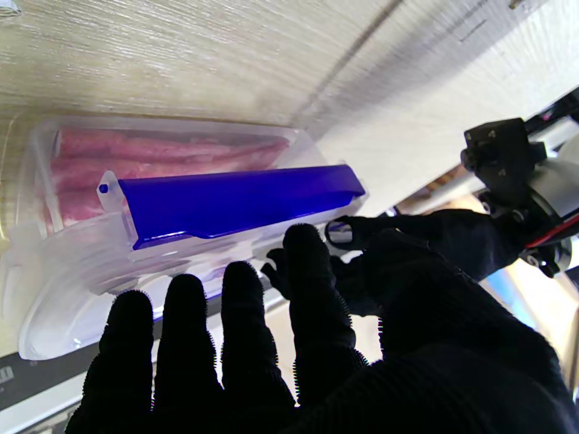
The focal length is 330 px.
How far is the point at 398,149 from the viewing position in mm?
435

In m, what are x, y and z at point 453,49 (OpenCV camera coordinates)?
(0.126, -0.129, 0.258)

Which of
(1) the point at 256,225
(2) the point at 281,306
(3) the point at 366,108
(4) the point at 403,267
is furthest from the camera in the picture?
(2) the point at 281,306

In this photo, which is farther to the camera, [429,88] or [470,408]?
[429,88]

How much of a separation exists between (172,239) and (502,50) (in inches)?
13.58

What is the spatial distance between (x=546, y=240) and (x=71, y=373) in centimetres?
55.8

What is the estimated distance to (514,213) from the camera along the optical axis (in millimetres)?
241

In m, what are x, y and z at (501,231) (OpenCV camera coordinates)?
(0.143, 0.010, 0.229)

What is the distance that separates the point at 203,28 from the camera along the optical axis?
0.133 meters

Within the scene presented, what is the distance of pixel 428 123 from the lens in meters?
0.395

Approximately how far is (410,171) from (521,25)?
0.323m

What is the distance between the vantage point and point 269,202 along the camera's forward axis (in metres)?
0.153

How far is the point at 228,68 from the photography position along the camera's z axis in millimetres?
160

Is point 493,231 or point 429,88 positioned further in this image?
point 429,88

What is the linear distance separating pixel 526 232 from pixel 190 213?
0.231m

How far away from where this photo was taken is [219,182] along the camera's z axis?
13.8 centimetres

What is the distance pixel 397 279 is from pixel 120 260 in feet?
0.296

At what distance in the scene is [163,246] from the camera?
0.118 metres

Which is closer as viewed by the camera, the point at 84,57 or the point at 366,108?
the point at 84,57

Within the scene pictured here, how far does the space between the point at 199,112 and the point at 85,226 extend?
0.096 metres

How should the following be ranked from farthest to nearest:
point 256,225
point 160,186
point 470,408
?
point 256,225, point 160,186, point 470,408

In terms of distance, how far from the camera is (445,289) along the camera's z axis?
75 mm

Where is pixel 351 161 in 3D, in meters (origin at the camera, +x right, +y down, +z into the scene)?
(0.071, -0.064, 0.382)
